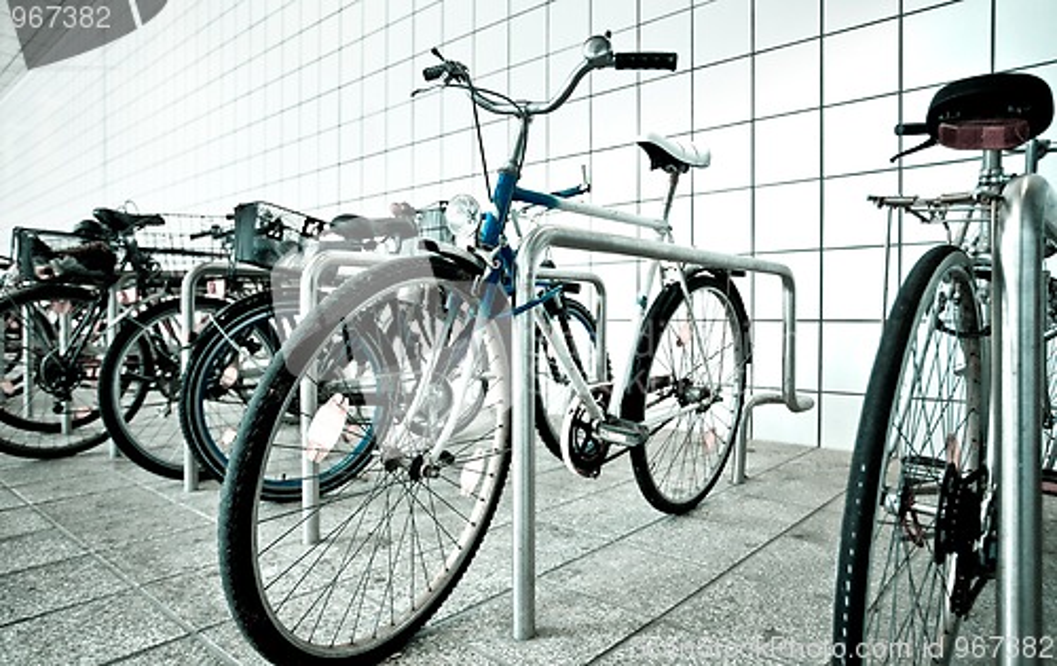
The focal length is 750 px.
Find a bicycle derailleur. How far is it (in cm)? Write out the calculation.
Location: (965, 535)
Endpoints: (952, 464), (967, 614)
Size in the image = √((967 - 952)² + (614 - 464)²) = 151 px
Actual size ≈ 22.6 cm
Distance from the camera = focal length · actual size / size in the image = 750 · 22.6 / 151 = 112.3 cm
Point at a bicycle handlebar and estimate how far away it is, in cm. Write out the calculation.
Location: (538, 108)
Endpoints: (425, 79), (677, 58)
Size in the image = √((677 - 425)² + (79 - 58)²) = 253 px
Actual size ≈ 51.4 cm
Distance from the camera = focal length · actual size / size in the image = 750 · 51.4 / 253 = 152.4 cm
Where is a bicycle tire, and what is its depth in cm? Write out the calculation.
Location: (685, 383)
Endpoints: (671, 512), (705, 273)
Size in the image = √((705 - 671)² + (512 - 273)²) = 241 px
Actual size ≈ 71.2 cm
Distance from the camera = focal length · actual size / size in the image = 750 · 71.2 / 241 = 221.6 cm
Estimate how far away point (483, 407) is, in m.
1.60
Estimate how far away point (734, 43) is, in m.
2.97
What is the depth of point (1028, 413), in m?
0.99
